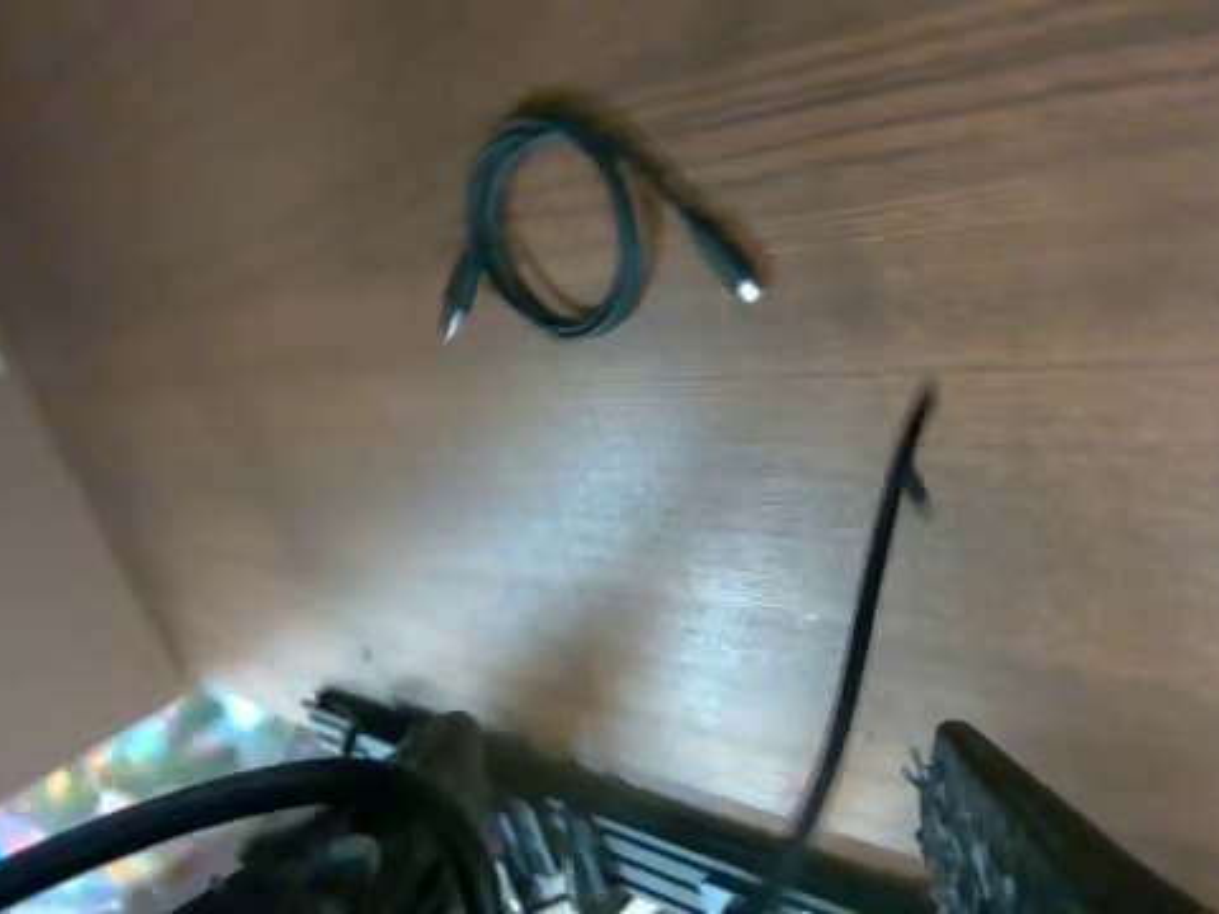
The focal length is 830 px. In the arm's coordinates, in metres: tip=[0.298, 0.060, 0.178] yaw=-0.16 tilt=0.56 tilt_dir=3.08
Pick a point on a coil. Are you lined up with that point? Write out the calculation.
Coil: pixel (557, 232)
Going straight down, the gripper lands at: (1069, 318)
Offset right in the image: about -0.201 m
Offset up in the image: about 0.000 m
Image right, in the arm's axes = (cos(yaw), sin(yaw)) = (cos(-0.16), sin(-0.16)) = (0.987, -0.159)
Image up, in the arm's axes = (-sin(yaw), cos(yaw)) = (0.159, 0.987)
Move = offset right * image right + offset up * image up = -0.201 * (0.987, -0.159) + 0.000 * (0.159, 0.987) = (-0.198, 0.032) m
New position = tip + move = (0.298, 0.060) + (-0.198, 0.032) = (0.100, 0.092) m
Length of the move = sqrt((-0.198)^2 + 0.032^2) = 0.201 m
Lined up (within 0.02 m)? 0.201 >= 0.02, so no
